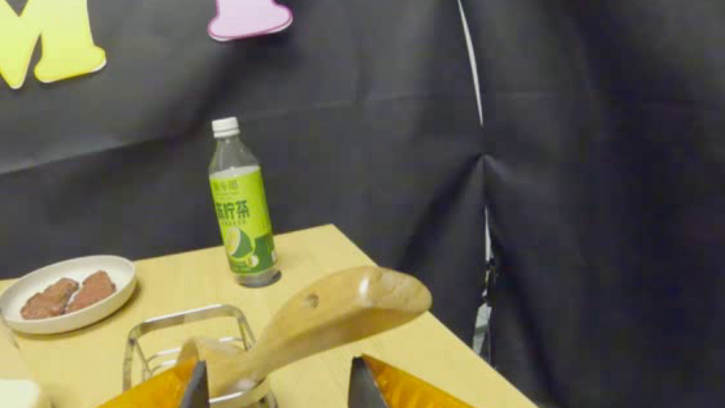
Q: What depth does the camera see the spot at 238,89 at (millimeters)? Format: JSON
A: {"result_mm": 708}
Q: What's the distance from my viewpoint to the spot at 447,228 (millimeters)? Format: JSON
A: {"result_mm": 891}
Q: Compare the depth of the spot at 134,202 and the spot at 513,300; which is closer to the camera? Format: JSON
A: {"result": "spot at 134,202"}
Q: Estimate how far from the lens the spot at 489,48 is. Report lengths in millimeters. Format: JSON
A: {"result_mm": 760}
